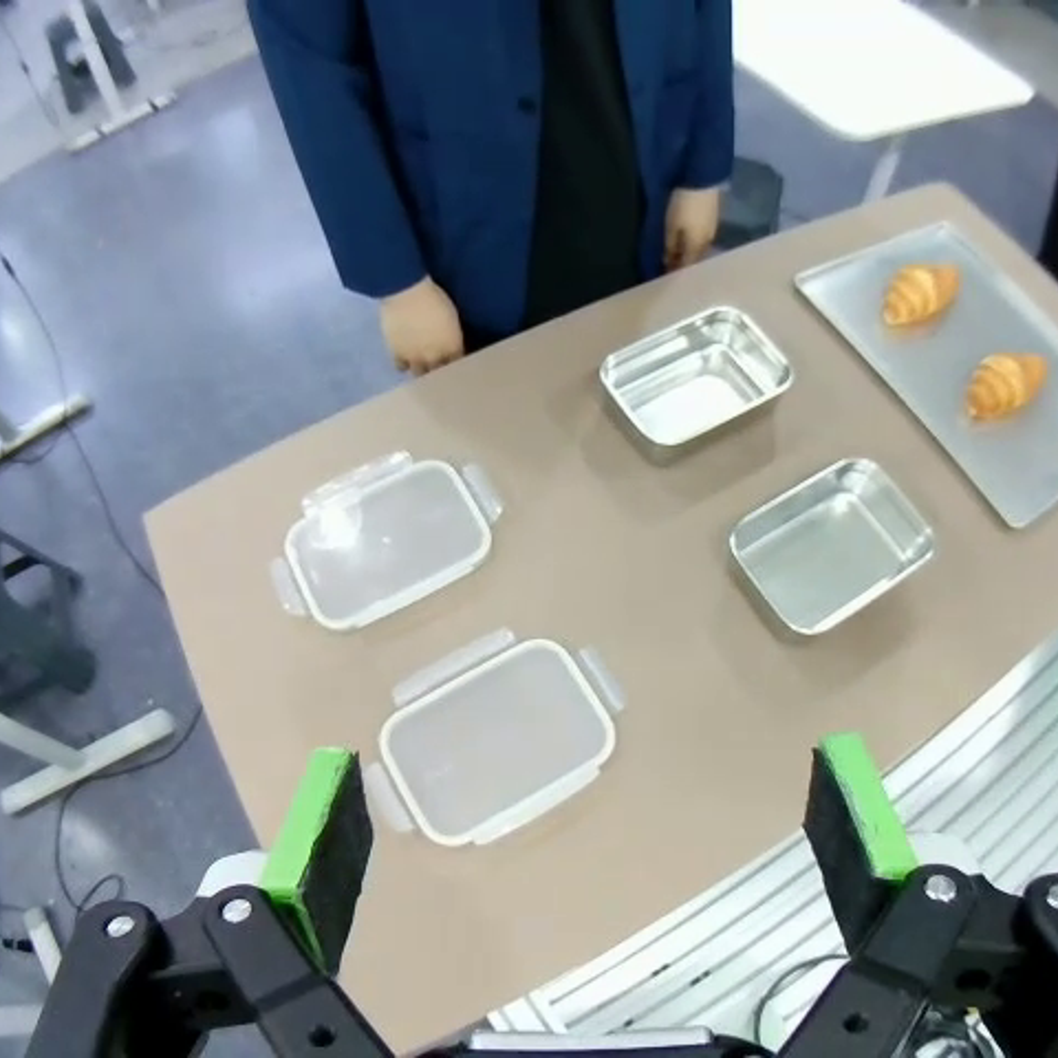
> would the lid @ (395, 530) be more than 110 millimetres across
Yep
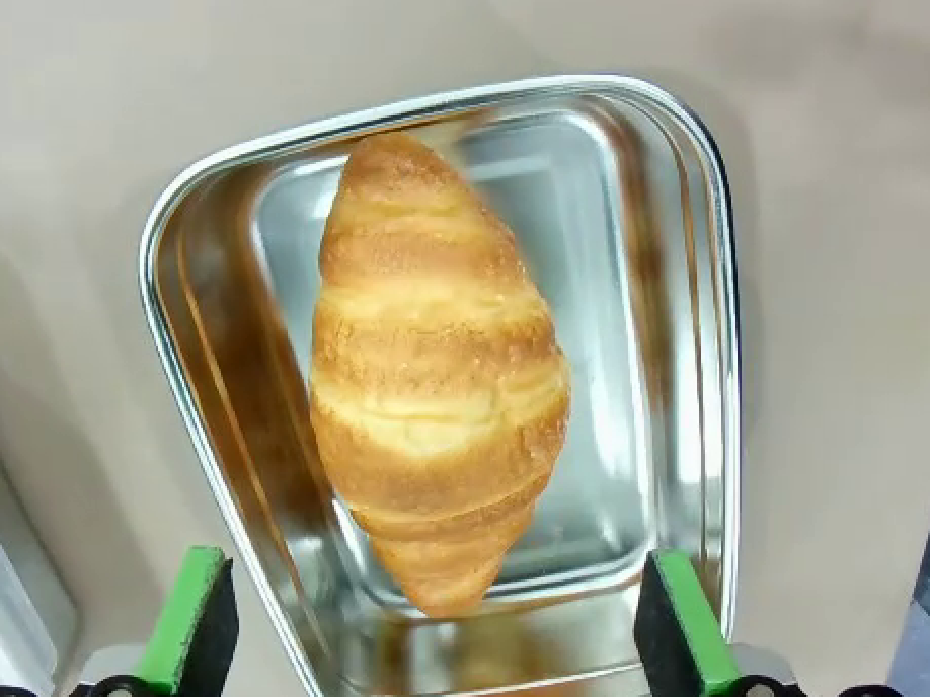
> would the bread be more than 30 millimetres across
Yep
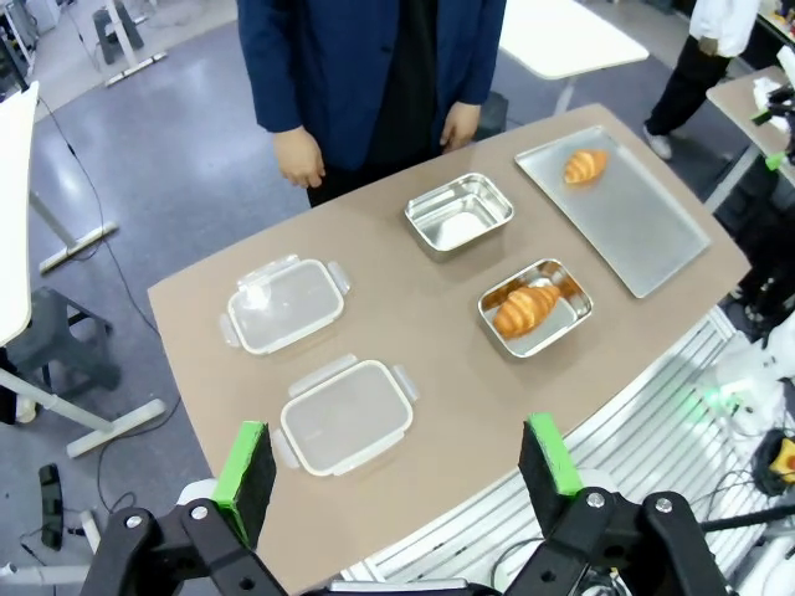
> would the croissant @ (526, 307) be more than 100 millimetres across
Nope
